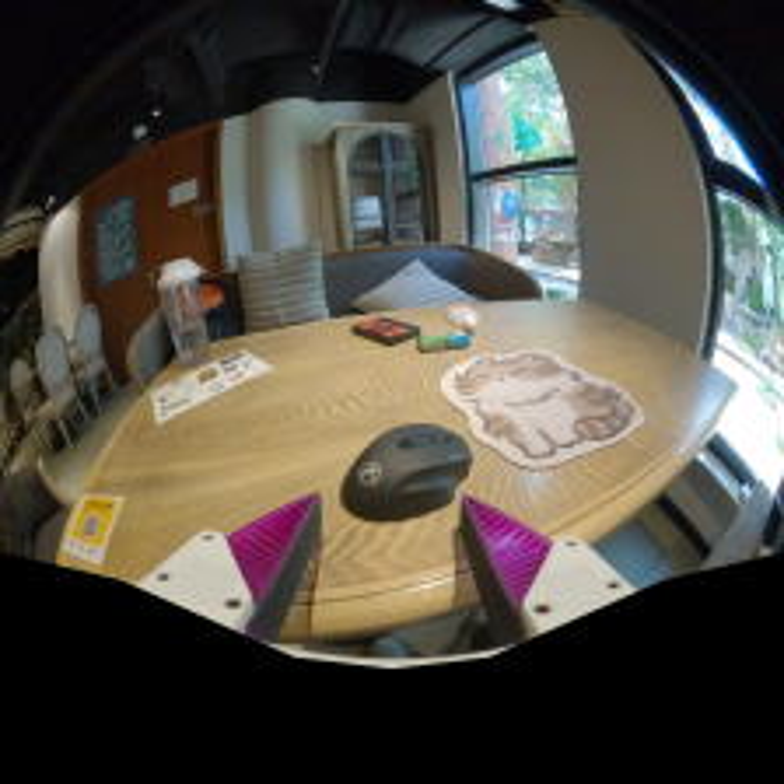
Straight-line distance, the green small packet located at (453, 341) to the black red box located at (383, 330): 137mm.
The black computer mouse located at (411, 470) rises 38mm from the work surface.
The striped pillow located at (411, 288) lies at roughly 1403mm from the camera.
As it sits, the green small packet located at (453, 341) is 19mm tall.
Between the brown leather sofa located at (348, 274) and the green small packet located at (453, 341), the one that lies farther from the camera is the brown leather sofa.
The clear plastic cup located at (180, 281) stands 205mm high.
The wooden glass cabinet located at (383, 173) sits 1988mm from the camera.
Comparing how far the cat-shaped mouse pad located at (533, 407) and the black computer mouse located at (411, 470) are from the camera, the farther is the cat-shaped mouse pad.
